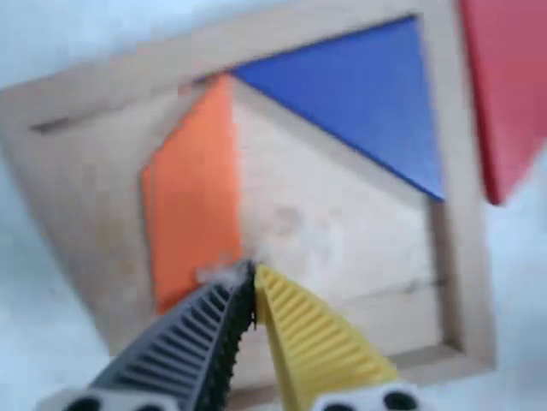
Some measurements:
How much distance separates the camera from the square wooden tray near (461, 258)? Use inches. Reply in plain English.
The distance between the lens and the square wooden tray near (461, 258) is 4.8 in.
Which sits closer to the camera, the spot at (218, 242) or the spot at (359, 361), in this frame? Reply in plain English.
Checking the spot at (218, 242) against the spot at (359, 361), the one with less depth is the spot at (359, 361).
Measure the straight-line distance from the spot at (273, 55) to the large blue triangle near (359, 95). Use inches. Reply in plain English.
The real-world distance between the spot at (273, 55) and the large blue triangle near (359, 95) is approximately 1.0 in.
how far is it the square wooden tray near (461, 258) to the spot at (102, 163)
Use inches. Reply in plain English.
The segment joining the square wooden tray near (461, 258) and the spot at (102, 163) has a length of 4.4 in.
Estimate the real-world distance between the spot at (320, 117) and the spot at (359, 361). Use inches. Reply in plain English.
The distance of the spot at (320, 117) from the spot at (359, 361) is about 2.5 in.
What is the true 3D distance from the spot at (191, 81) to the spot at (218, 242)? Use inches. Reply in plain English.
Measured point to point, the spot at (191, 81) and the spot at (218, 242) are 1.9 in apart.
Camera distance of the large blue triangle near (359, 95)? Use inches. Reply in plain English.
The large blue triangle near (359, 95) sits 4.2 in from the camera.
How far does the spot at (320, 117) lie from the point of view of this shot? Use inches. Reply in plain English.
The spot at (320, 117) is at a depth of 4.2 in.
